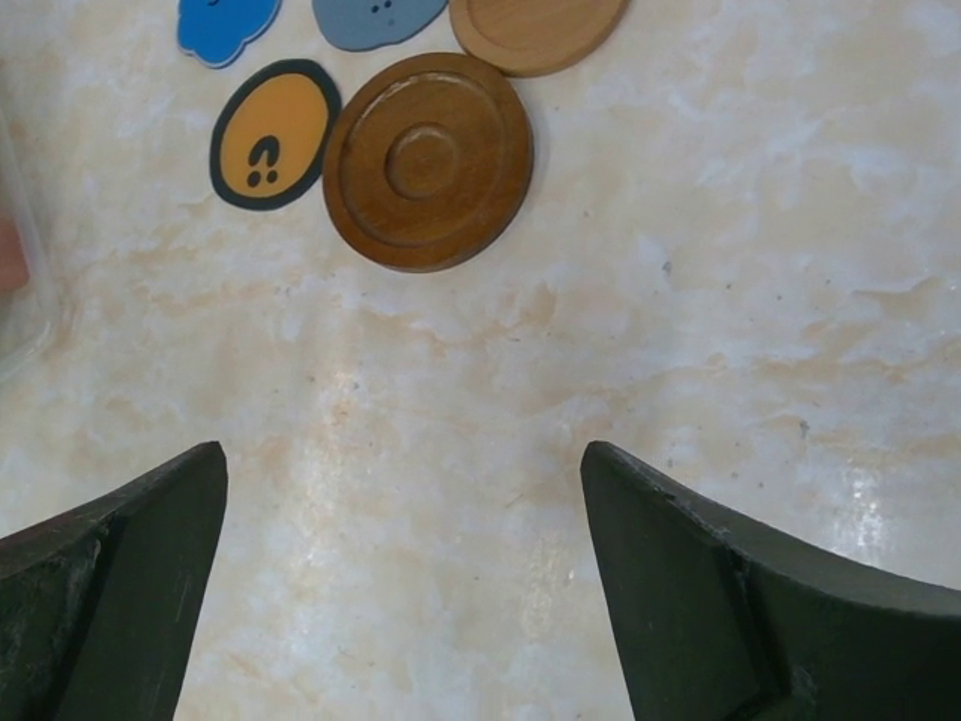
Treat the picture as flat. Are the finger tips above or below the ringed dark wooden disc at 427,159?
Below.
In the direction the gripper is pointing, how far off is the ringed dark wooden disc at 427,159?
207 mm.
